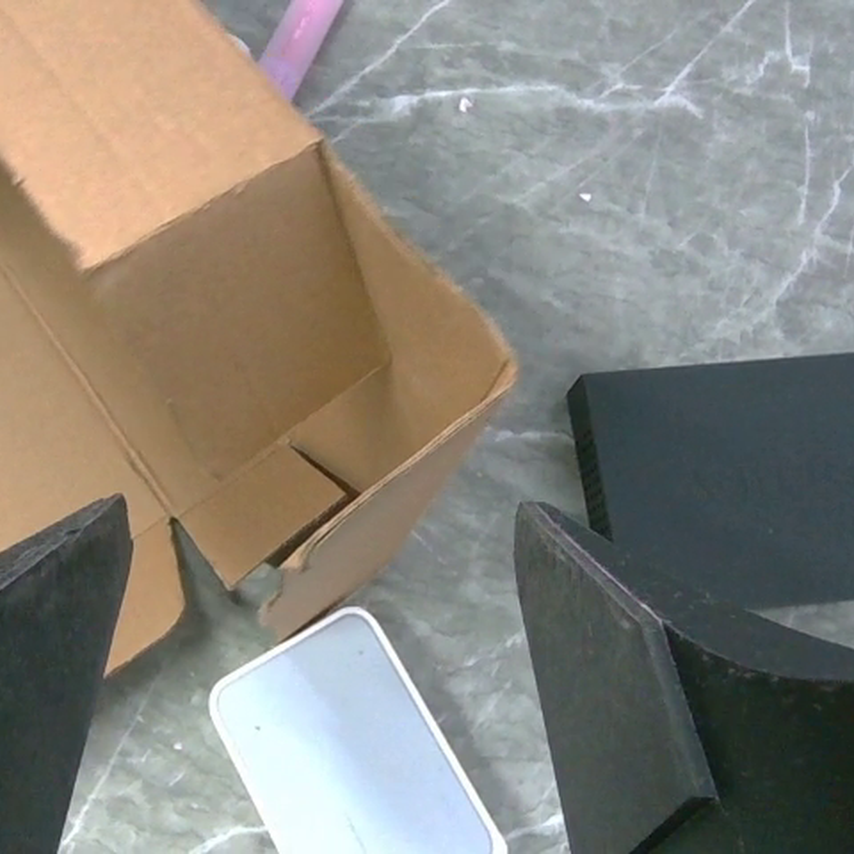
### Turned upside down by a half turn, would the image show the paper box @ column 47, row 294 in its right half?
Options: no | yes
yes

### Rotate the picture 90 degrees clockwise: which edge, bottom or top, is the paper box @ column 47, row 294 now closer to?
Options: top | bottom
top

